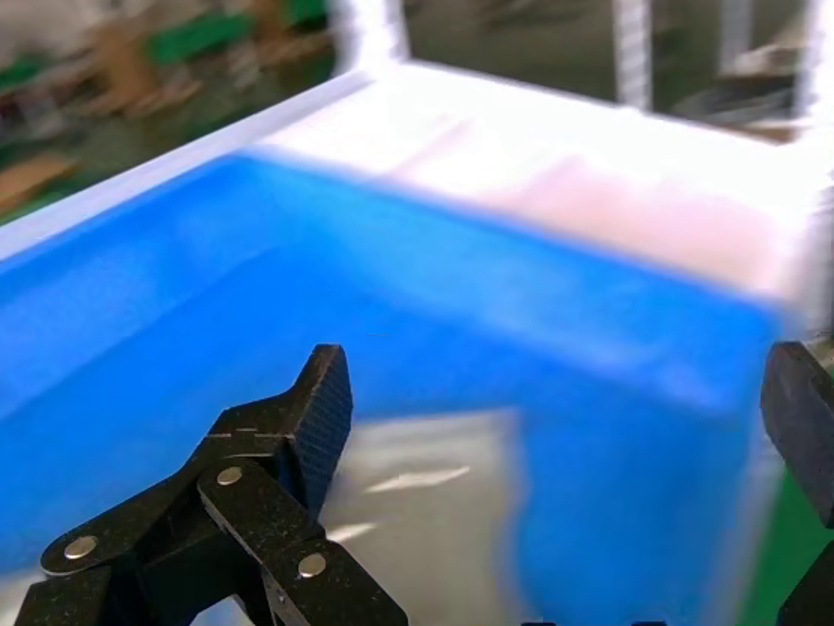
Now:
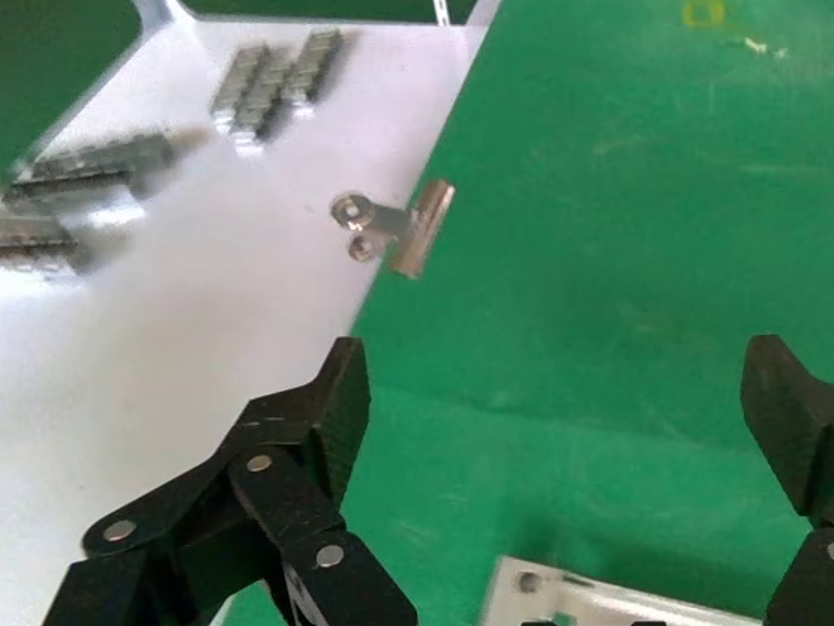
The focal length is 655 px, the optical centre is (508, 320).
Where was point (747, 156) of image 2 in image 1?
out of view
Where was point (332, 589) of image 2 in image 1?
on the gripper
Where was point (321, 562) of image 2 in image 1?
on the gripper
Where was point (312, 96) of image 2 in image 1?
hidden
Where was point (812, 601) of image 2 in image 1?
on the gripper
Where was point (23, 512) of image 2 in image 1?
out of view
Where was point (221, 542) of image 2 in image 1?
on the gripper
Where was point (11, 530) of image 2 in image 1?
out of view
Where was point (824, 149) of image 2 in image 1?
out of view
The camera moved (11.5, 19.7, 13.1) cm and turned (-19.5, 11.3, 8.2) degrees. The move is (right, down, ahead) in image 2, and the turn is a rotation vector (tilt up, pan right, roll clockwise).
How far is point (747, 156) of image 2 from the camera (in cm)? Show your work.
Match in image 1: out of view, so can't triangulate
Estimated depth: about 40.4 cm
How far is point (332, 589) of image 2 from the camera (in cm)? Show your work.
Match in image 1: it moves with the camera, so can't triangulate
Estimated depth: about 8.4 cm
